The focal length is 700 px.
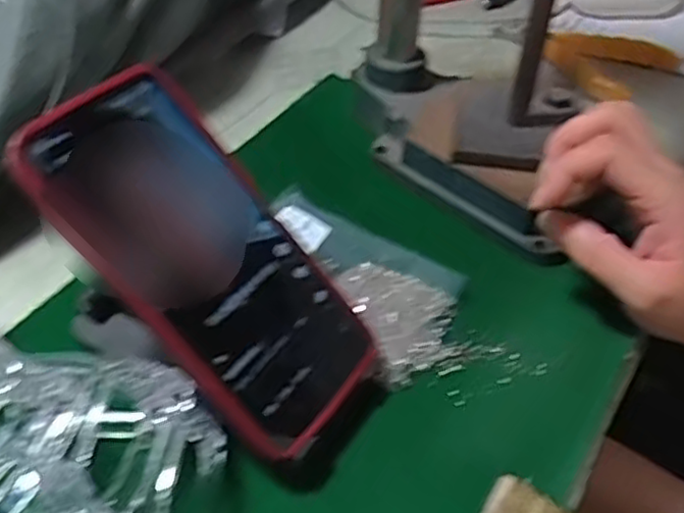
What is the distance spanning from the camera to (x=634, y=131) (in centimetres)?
33.4

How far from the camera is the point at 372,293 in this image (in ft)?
1.24

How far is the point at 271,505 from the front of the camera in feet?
0.98

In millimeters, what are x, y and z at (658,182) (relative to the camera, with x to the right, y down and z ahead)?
(144, -34, 322)

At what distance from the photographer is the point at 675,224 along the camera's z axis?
0.32m

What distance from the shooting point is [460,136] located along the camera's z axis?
424 mm

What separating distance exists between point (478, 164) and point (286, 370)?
0.599 ft

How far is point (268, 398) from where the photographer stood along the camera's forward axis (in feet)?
0.96

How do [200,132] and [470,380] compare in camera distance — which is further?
[470,380]

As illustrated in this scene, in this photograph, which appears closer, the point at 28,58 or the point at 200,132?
the point at 200,132

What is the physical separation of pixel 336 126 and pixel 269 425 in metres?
0.26

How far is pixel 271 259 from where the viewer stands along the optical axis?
1.033ft

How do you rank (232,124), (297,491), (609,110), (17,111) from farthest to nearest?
(232,124) → (17,111) → (609,110) → (297,491)

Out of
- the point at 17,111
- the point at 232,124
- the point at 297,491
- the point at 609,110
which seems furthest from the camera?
the point at 232,124

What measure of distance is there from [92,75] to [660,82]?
421 millimetres

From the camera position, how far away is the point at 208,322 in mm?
290

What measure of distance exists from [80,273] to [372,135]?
25.0 centimetres

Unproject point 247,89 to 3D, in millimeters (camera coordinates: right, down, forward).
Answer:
(-74, -130, 542)

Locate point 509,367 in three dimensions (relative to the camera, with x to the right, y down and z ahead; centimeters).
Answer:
(8.3, 5.5, 35.0)

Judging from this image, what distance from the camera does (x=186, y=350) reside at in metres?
0.28

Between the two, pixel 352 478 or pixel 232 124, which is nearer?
pixel 352 478

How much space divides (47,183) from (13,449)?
103 mm

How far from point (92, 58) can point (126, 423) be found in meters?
0.23
